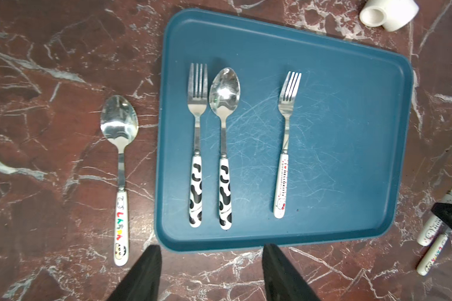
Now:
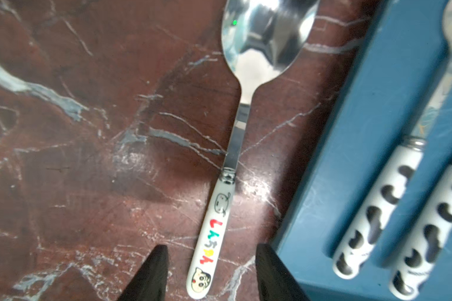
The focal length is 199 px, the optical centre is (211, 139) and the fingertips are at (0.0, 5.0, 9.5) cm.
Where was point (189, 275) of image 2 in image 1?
[114, 251]
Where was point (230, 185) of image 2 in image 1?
[123, 192]
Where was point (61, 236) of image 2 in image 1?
[35, 249]
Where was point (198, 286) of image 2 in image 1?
[119, 255]
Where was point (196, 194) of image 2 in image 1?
[109, 203]
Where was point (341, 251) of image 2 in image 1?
[188, 212]
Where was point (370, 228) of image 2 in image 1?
[194, 195]
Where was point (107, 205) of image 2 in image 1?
[61, 222]
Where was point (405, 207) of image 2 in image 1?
[213, 182]
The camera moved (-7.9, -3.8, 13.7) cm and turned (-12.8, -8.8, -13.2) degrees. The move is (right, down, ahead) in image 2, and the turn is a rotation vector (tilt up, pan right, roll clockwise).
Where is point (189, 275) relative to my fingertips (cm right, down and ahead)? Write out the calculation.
Match in image 1: (114, 251)
Lens distortion: small
With the camera's turn undone = (114, 251) rotated by (12.8, 8.8, 13.2) degrees = (140, 176)
Disparity in y = 176 - 275 = -99 px
Pixels from centre = 176 - 139 = 37 px
Depth = (focal length * move down - pixels from centre * move ahead) / disparity = (199 * (-3.8) - 37 * 13.7) / (-99) = (-756.2 - 506.9) / (-99) = -1263.1 / (-99) = 12.8 cm
Right of the camera ~ -1.4 cm
Down from the camera ~ 8.2 cm
From the fingertips = (right, down, depth) - fingertips = (-1.4, 8.2, 12.8) - (0.0, 5.0, 9.5) = (-1.4, 3.2, 3.3) cm
Between the fingers? no
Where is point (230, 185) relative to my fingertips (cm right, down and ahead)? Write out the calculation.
Match in image 1: (123, 192)
Lens distortion: small
With the camera's turn undone = (123, 192) rotated by (12.8, 8.8, 13.2) degrees = (155, 129)
Disparity in x = 155 - 230 = -75 px
Pixels from centre = 155 - 211 = -56 px
Depth = (focal length * move right - pixels from centre * move ahead) / disparity = (199 * (-7.9) - (-56) * 13.7) / (-75) = (-1572.1 - (-767.2)) / (-75) = -804.9 / (-75) = 10.7 cm
Right of the camera ~ 1.1 cm
Down from the camera ~ 2.3 cm
From the fingertips = (right, down, depth) - fingertips = (1.1, 2.3, 10.7) - (0.0, 5.0, 9.5) = (1.1, -2.7, 1.2) cm
Between the fingers? no
